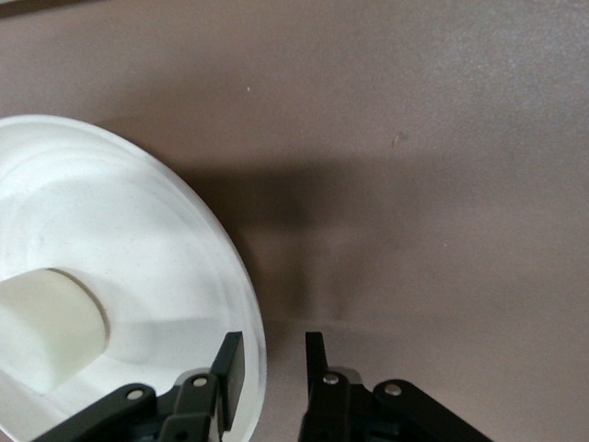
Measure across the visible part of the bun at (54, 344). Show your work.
Actual size ≈ 6.1 cm
Edge pixels: (54, 270), (54, 389)
Apparent size = 389 - 270 = 119 px
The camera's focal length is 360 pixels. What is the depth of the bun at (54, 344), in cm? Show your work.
Depth = focal length × actual size / apparent size = 360 × 6.1 / 119 = 18.5 cm
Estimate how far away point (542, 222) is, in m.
0.127
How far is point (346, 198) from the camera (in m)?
0.145
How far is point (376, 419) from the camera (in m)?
0.105
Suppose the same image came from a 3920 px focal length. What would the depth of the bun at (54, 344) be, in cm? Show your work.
Depth = focal length × actual size / apparent size = 3920 × 6.1 / 119 = 200.9 cm
